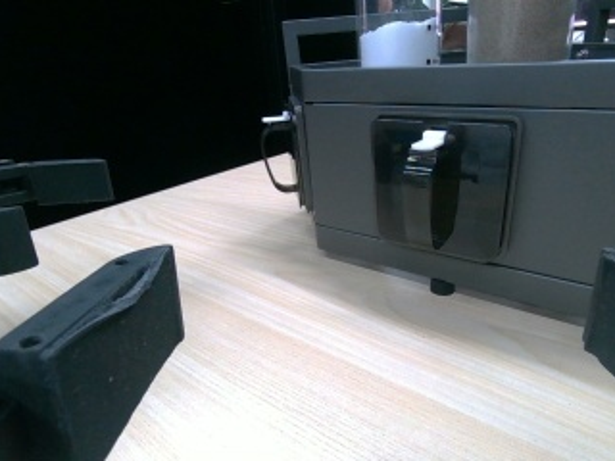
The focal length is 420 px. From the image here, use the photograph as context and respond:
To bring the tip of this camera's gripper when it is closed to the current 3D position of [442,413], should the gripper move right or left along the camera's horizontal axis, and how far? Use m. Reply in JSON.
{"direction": "right", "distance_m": 0.041}

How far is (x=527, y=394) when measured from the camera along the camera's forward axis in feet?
0.594

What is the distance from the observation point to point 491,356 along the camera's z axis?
8.12 inches

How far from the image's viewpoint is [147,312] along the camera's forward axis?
0.081 m

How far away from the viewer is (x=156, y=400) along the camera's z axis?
202 mm

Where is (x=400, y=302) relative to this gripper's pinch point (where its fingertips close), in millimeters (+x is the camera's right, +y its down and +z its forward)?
(41, 39, 147)

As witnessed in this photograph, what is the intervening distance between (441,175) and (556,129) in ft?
0.184

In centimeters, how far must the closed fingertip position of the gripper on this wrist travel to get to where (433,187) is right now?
10.4

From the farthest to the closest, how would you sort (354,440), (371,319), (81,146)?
(81,146) > (371,319) > (354,440)

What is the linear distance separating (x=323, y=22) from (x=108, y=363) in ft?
1.170

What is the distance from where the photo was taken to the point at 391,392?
7.52 inches

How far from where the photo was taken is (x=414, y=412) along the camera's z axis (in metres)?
0.179

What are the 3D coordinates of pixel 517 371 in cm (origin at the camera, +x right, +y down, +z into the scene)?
(10.2, 6.9, 19.4)

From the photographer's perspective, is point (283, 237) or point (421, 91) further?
point (283, 237)

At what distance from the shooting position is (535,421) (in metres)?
0.168

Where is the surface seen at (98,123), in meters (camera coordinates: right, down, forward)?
(-0.585, -0.302, 1.228)

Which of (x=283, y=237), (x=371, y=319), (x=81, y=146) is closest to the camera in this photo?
(x=371, y=319)

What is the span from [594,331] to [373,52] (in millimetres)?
237

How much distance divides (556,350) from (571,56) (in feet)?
0.859

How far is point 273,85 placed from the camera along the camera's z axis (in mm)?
1625

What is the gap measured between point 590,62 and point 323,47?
0.255 metres

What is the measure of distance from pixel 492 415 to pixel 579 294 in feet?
0.275

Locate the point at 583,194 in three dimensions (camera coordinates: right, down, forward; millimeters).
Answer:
(131, -17, 187)

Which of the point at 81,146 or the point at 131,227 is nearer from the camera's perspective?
the point at 131,227

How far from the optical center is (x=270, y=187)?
509mm

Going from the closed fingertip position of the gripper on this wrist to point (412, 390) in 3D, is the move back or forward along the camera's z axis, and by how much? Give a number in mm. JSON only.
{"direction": "forward", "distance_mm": 80}
